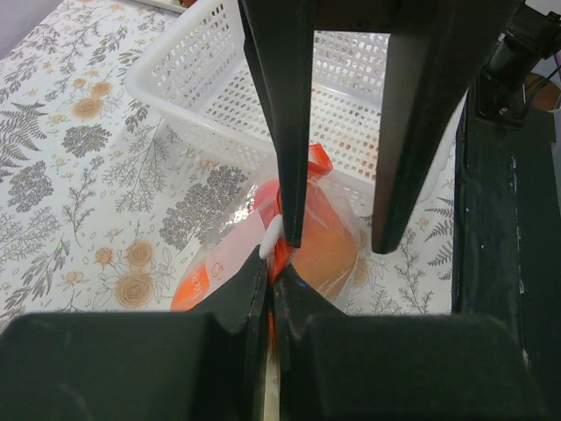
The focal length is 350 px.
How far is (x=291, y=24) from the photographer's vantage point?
73mm

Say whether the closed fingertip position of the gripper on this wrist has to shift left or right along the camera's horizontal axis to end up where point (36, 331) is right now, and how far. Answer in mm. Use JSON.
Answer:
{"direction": "left", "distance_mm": 21}

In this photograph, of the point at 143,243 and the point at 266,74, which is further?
the point at 143,243

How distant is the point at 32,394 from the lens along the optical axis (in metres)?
0.028

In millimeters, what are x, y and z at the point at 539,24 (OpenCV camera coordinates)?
(347, -246, 444)

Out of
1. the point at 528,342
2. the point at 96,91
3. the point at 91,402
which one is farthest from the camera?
the point at 96,91

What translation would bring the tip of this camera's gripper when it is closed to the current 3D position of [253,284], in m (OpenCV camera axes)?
(-0.004, 0.002, -0.051)

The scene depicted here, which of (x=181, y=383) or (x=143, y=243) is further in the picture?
(x=143, y=243)

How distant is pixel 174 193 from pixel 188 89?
0.150m

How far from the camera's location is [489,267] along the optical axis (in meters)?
0.397

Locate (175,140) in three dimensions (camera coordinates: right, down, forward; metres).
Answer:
(-0.133, -0.099, 0.468)

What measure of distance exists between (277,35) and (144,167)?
406 millimetres

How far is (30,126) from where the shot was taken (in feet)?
1.538

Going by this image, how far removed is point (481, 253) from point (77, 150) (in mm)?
526

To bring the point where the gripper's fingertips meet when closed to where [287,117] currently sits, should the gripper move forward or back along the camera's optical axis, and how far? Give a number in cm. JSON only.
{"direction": "back", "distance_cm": 6.5}

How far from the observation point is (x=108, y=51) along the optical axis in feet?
1.805

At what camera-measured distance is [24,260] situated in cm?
37.7

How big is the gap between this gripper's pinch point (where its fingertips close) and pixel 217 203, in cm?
28.3

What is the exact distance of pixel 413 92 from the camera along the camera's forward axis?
81 millimetres

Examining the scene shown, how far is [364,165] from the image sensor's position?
457 mm

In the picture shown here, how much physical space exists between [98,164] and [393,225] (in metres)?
0.438

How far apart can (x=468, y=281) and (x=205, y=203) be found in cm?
32.0

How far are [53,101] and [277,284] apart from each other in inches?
21.27

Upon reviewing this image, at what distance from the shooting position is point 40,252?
38.2 centimetres

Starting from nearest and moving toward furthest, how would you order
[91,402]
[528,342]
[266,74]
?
1. [91,402]
2. [266,74]
3. [528,342]

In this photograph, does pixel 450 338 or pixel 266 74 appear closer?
pixel 450 338

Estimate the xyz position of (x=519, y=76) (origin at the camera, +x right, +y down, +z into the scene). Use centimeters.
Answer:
(37.5, -20.9, 51.8)
